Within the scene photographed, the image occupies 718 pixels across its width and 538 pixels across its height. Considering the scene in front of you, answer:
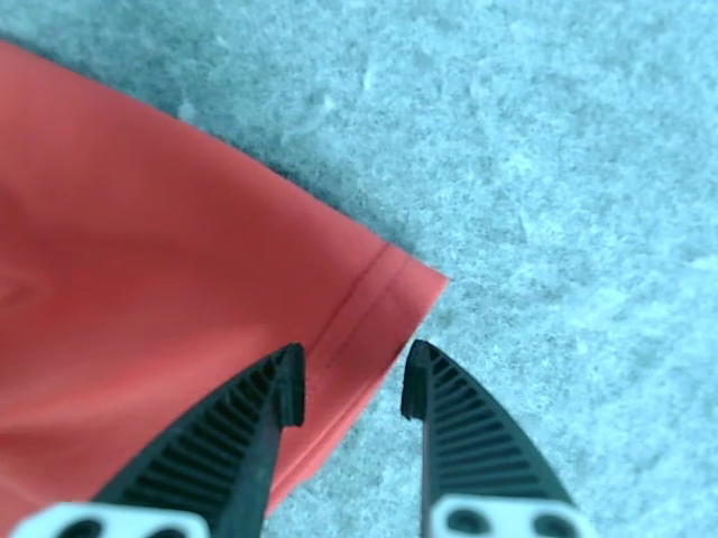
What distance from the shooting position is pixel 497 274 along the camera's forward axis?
14.5cm

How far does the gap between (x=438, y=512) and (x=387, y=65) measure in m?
0.118

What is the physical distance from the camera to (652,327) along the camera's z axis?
14.6 cm

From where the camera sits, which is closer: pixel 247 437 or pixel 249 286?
pixel 247 437

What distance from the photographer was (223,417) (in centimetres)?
9.7

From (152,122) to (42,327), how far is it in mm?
60

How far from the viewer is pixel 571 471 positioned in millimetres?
147

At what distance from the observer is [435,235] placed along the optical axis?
0.145m

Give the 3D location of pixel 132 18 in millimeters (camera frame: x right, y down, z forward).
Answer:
(-67, -72, 145)

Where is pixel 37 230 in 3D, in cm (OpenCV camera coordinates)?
(-8.5, -1.0, 13.2)

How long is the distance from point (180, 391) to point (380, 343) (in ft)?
0.180

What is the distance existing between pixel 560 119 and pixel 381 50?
0.055 m

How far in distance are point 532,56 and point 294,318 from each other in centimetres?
10.1

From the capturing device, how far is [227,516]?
0.078 meters

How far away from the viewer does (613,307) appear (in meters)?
0.145

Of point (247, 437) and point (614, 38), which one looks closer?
point (247, 437)

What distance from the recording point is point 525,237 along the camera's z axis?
14.5 cm

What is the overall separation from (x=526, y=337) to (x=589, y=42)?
8.7cm

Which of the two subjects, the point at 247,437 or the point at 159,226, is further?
the point at 159,226

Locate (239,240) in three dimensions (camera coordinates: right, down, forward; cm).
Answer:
(-3.3, -0.8, 13.3)

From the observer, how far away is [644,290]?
0.145 m
